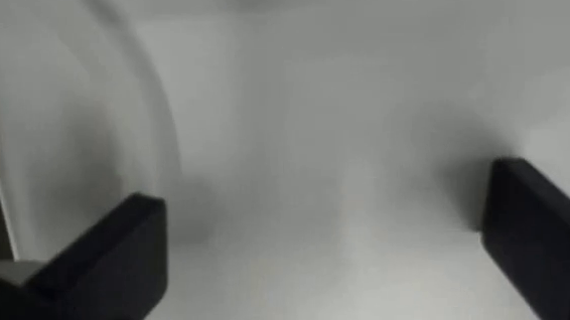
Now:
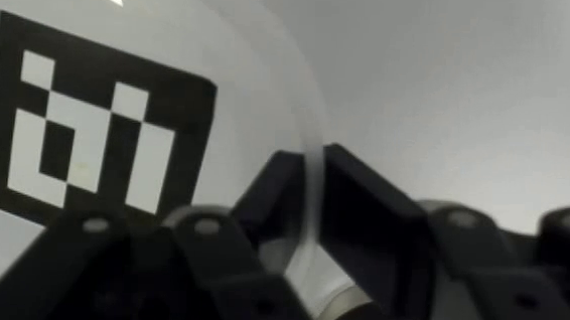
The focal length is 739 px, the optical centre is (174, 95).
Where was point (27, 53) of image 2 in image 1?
moved
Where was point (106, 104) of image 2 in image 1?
moved
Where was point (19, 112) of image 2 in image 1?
moved
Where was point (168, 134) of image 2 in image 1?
moved
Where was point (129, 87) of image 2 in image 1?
moved
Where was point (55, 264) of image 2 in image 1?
on the gripper
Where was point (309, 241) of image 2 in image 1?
on the gripper
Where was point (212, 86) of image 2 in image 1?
moved
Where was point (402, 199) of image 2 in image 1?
on the gripper
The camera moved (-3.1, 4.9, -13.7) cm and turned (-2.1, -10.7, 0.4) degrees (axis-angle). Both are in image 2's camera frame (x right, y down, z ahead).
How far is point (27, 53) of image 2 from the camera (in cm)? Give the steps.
Match in image 1: it moved, so can't triangulate
Depth: about 17.8 cm
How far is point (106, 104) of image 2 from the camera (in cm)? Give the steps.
Match in image 1: it moved, so can't triangulate
Depth: about 17.9 cm
